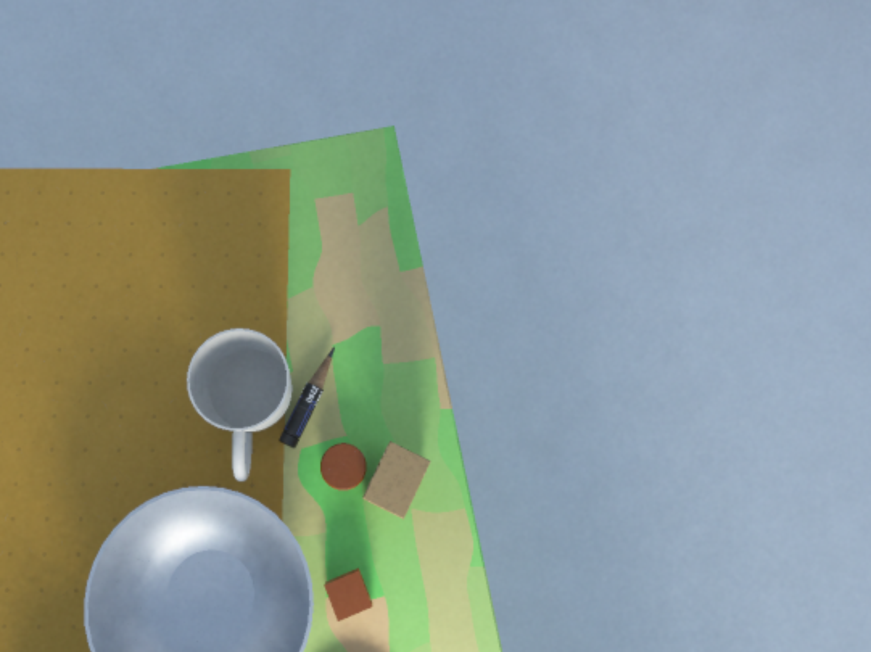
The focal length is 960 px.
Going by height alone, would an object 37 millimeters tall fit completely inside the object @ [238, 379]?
Yep.
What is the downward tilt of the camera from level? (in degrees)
80°.
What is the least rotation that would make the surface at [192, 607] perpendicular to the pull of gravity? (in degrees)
0°.
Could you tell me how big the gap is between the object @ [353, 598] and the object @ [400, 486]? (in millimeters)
54 millimeters.
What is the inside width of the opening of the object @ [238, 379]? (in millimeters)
78 millimeters.
